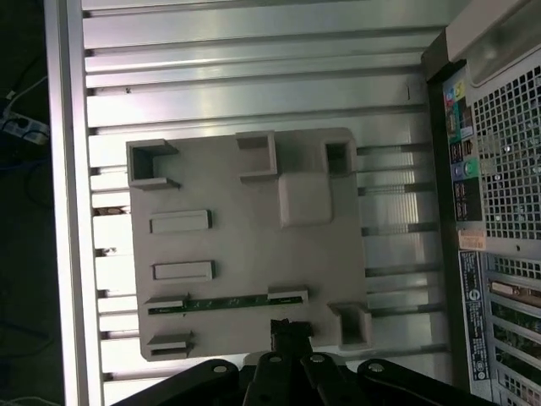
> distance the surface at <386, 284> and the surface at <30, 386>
~132.3 cm.
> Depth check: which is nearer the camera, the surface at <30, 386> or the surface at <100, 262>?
The surface at <100, 262>.
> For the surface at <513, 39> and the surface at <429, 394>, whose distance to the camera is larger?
The surface at <513, 39>.
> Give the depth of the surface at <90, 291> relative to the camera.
~32.1 cm.
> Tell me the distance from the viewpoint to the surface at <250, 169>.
~32.0 cm.
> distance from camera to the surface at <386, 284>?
~32.6 cm.
